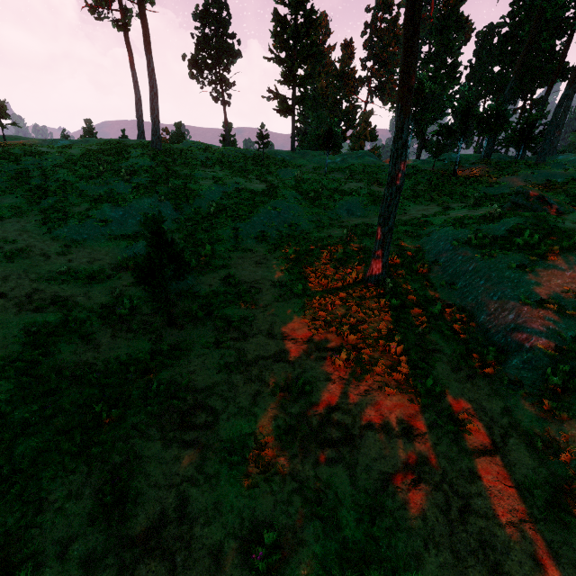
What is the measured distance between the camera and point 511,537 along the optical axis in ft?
15.5

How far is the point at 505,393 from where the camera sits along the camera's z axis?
7203 millimetres

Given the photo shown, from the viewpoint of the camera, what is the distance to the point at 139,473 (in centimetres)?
536

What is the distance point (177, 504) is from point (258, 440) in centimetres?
178

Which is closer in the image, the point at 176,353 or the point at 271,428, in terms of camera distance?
the point at 271,428

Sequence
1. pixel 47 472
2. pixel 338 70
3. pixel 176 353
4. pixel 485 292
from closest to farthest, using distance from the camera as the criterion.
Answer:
pixel 47 472 < pixel 176 353 < pixel 485 292 < pixel 338 70

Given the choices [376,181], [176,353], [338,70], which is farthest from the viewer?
[338,70]

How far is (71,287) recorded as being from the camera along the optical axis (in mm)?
10602

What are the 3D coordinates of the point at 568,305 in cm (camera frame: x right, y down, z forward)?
(789, 49, 811)

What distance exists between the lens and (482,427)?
6.46 meters

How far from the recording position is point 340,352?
8695mm

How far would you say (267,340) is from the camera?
909cm

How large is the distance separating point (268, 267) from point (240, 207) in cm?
658

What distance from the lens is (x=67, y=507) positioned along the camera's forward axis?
4.74 meters

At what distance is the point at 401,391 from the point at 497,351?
3.24 metres

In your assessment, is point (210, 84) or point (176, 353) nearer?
point (176, 353)

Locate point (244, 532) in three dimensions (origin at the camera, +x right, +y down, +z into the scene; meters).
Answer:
(-0.71, 3.98, 4.69)

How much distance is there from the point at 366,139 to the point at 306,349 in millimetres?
49389

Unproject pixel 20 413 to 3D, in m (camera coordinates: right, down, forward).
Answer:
(-5.86, 2.75, 6.30)

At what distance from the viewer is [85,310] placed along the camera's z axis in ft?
31.4

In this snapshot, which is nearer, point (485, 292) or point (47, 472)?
point (47, 472)

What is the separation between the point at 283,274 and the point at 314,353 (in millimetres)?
5074

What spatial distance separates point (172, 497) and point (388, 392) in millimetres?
5227
